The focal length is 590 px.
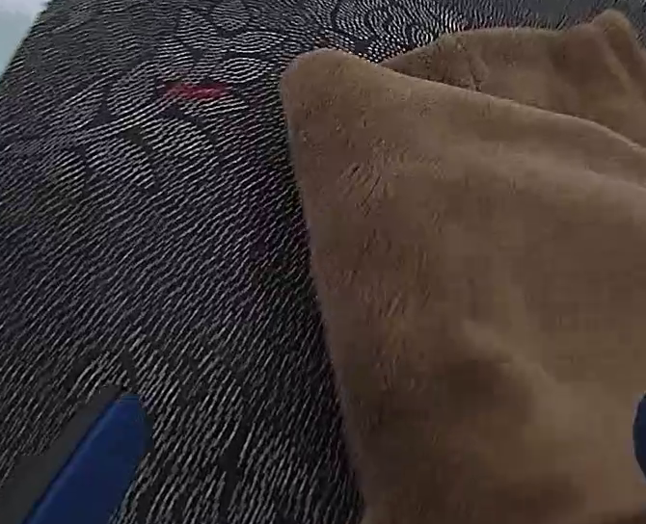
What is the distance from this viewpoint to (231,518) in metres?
0.15

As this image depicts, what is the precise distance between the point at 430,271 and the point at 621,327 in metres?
0.07

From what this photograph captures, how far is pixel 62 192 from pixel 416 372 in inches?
5.21

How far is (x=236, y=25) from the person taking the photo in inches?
10.17

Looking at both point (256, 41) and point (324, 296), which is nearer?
point (324, 296)

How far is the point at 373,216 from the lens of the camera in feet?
0.58

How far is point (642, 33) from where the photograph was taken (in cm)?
34.7

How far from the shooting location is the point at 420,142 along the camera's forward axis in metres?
0.19

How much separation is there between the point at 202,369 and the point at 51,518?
0.316ft

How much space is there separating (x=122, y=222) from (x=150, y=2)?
0.418ft

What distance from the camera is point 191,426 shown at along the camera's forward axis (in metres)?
0.16

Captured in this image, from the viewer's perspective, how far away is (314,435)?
16.7 cm

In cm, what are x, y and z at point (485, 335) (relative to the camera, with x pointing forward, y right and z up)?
(16.0, 4.5, -2.1)

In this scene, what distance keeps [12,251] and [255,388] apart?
9.1 cm

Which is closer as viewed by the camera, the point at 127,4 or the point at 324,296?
the point at 324,296

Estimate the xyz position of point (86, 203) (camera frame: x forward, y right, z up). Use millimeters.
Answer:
(193, -82, 19)

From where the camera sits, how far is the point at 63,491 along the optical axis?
3.15 inches

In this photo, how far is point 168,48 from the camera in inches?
9.52

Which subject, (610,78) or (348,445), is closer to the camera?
(348,445)

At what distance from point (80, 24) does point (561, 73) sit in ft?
0.78

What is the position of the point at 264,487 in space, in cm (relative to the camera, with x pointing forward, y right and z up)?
(15.6, -1.7, -6.3)
